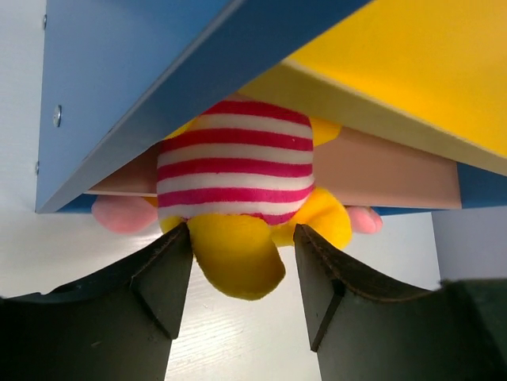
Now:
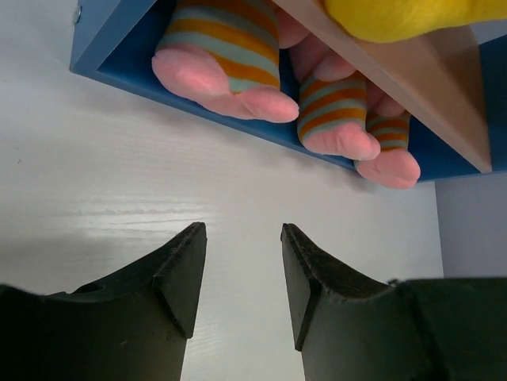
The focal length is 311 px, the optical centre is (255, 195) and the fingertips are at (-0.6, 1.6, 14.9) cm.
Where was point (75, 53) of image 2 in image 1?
[40, 200]
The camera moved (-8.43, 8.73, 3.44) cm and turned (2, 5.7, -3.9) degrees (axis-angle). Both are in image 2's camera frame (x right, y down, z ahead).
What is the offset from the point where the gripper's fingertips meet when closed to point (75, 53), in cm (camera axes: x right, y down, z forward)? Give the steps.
In image 1: (40, 200)
Lens distortion: small
With the camera's turn undone = (40, 200) rotated by (-2, -5.7, 3.9) degrees = (-10, 195)
Parallax in y = 195 - 53 = 142 px
Pixels from centre = 195 - 195 = 0 px
Depth = (focal length * move down - pixels from centre * move ahead) / parallax = (311 * 8.73 - 0 * 3.44) / 142 = (2715.03 - 0) / 142 = 2715.03 / 142 = 19.1 cm
Right of the camera ~ -11.2 cm
Down from the camera ~ -8.8 cm
Offset = (right, down, depth) - fingertips = (-11.2, -8.8, 19.1) - (-0.6, 1.6, 14.9) = (-10.6, -10.4, 4.2) cm
Would closing now pinch that exact spot? no
